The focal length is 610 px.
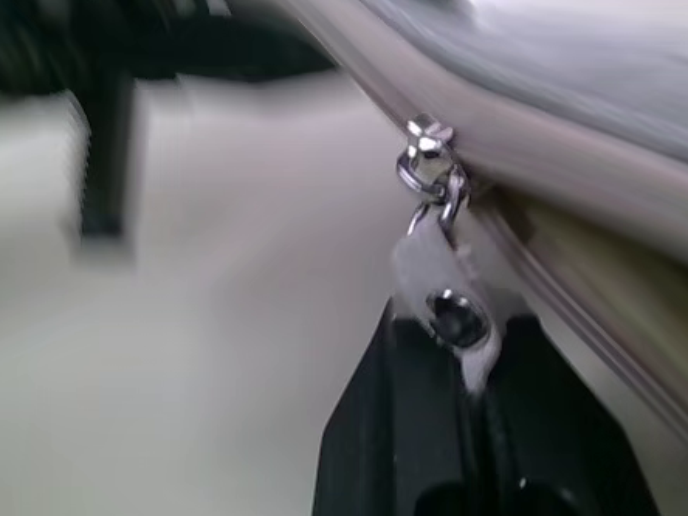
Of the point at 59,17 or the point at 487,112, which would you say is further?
the point at 59,17

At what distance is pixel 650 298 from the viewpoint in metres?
0.06

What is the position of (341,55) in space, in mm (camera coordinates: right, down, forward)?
(0, -31, 93)

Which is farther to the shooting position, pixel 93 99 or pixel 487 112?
pixel 93 99

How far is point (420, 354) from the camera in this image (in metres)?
0.07

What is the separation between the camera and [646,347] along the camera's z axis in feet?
0.20

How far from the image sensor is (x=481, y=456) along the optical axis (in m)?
0.06

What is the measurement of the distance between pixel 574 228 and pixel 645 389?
1.9 centimetres

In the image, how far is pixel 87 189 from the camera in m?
0.15

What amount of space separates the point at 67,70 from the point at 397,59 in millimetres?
82

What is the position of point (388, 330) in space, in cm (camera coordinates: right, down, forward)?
(0.5, 0.9, 7.3)

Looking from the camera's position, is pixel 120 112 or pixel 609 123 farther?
pixel 120 112

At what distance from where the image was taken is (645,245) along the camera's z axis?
63 millimetres

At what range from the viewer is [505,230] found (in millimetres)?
72

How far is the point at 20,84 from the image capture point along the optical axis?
130 millimetres

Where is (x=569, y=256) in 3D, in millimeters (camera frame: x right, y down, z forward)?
(25, 0, 67)

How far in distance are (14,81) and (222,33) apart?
0.142 feet

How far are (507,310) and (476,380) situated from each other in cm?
1.2

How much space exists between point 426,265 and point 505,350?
1.3cm

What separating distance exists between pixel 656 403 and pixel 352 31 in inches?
2.55

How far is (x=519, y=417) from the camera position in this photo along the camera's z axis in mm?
62
